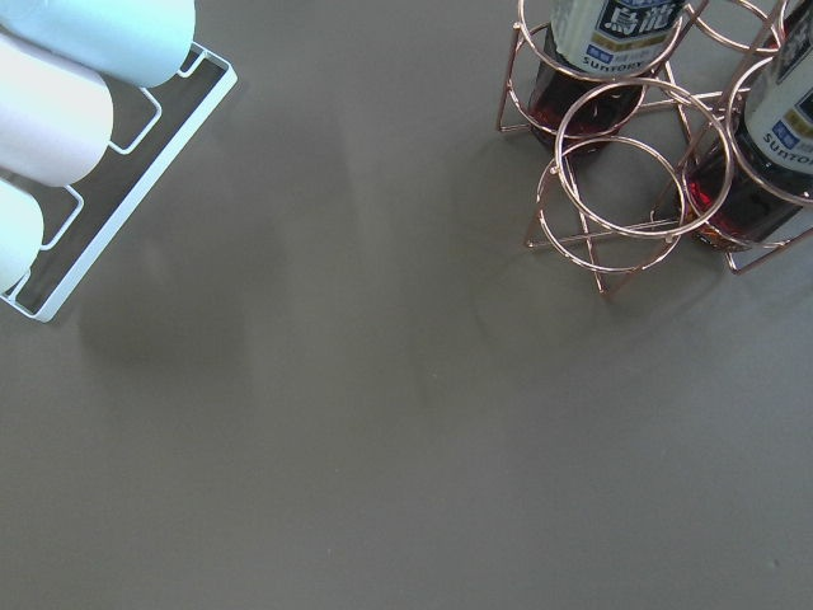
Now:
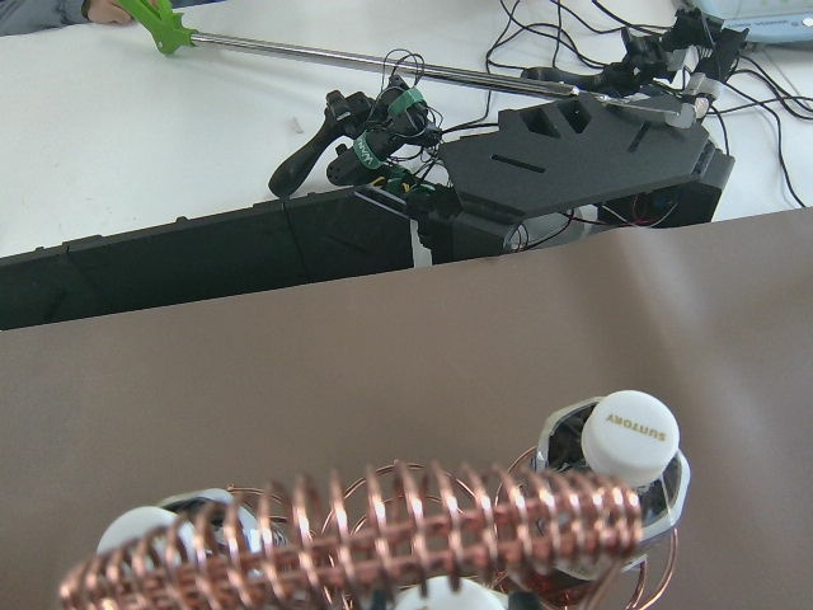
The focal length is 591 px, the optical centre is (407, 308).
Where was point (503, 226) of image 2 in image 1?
out of view
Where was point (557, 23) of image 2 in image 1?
out of view
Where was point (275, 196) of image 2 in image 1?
out of view
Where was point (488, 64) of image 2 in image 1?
out of view
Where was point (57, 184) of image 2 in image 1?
out of view
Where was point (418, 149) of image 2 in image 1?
out of view
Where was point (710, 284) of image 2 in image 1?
out of view
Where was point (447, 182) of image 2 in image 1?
out of view
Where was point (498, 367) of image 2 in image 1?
out of view
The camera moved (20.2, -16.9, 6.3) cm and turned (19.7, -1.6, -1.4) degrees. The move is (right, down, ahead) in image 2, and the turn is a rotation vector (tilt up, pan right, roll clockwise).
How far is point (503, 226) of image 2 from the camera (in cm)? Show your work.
Match in image 1: out of view, so can't triangulate
Depth by eye ~ 51.2 cm
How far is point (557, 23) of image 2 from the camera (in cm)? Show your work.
Match in image 1: out of view, so can't triangulate
Depth by eye ~ 84.7 cm
